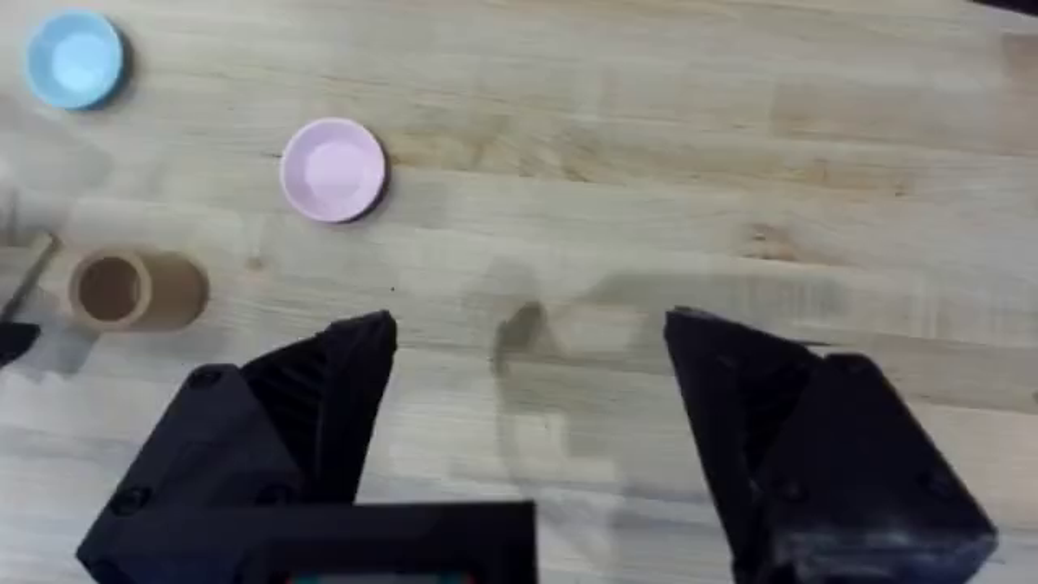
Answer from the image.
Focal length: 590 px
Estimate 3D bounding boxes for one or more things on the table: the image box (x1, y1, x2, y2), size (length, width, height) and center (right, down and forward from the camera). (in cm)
brown cardboard tube: [68, 250, 208, 331], [6.4, 5.5, 5.9], [-26.8, 0.1, 42.9] cm

